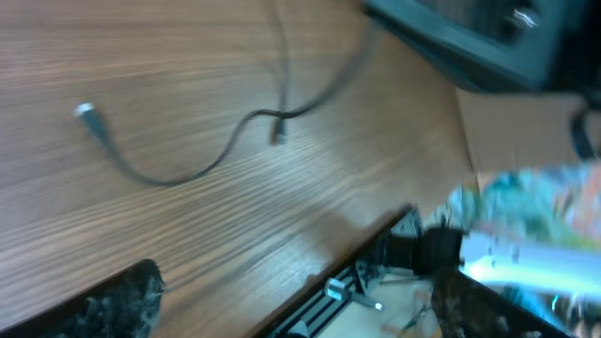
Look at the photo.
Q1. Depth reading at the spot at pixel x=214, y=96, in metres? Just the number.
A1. 0.389

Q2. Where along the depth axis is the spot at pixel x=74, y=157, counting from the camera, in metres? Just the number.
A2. 0.290

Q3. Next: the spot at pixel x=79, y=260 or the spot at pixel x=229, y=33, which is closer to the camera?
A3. spot at pixel x=79, y=260

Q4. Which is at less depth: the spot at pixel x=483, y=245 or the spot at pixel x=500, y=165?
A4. spot at pixel x=483, y=245

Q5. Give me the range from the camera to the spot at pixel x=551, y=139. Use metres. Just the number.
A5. 0.766

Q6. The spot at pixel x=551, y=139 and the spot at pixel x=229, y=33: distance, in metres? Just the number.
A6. 0.823

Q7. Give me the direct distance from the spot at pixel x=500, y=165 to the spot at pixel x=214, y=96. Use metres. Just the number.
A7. 0.846

